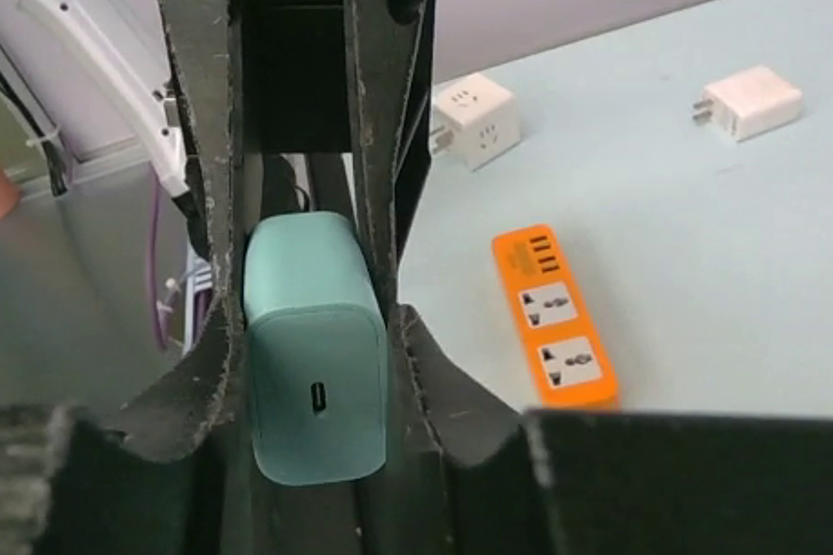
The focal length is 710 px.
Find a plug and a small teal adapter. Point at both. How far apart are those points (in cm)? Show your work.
Plug: at (750, 102), depth ~ 59.3 cm
Small teal adapter: at (317, 335), depth ~ 14.1 cm
Offset across the image ~ 37.2 cm
Depth offset = 59.3 - 14.1 = 45.2 cm
Total distance = sqrt(offset across the image**2 + depth offset**2) = sqrt(37.2**2 + 45.2**2) = 58.5 cm
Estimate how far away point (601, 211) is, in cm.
58.6
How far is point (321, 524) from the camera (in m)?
0.47
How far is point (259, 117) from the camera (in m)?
0.19
